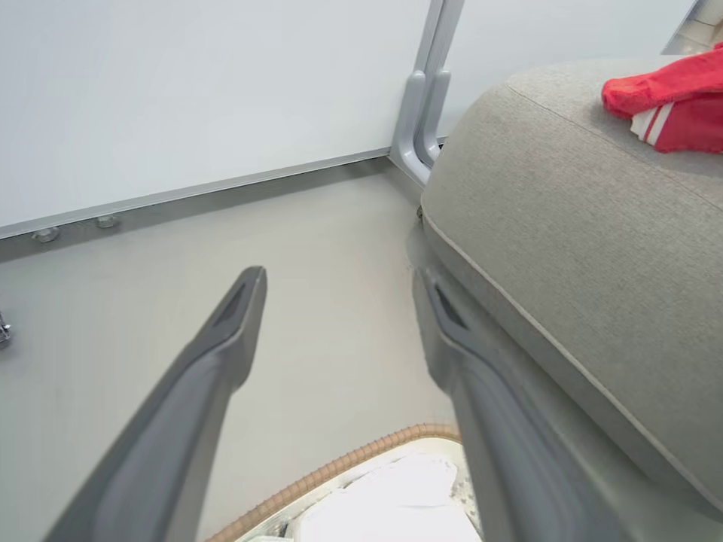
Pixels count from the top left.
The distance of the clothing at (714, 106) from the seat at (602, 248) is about 5.9 inches.
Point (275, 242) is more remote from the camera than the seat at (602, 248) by 10.2 inches.
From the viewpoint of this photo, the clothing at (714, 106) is 12.6 inches away.
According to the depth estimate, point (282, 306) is 22.2 inches from the camera.
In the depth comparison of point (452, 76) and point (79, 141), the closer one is point (79, 141).
